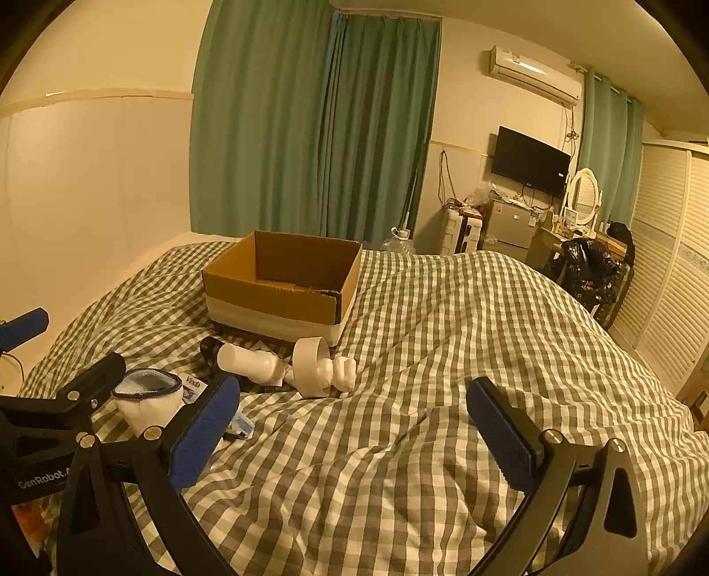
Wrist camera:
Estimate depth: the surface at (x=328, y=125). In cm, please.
206.6
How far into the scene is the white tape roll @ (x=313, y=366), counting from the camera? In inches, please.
12.2
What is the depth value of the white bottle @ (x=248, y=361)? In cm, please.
30.1
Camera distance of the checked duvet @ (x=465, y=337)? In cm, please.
37.5
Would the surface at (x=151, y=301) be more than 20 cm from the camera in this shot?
Yes.
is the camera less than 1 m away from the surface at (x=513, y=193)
No.
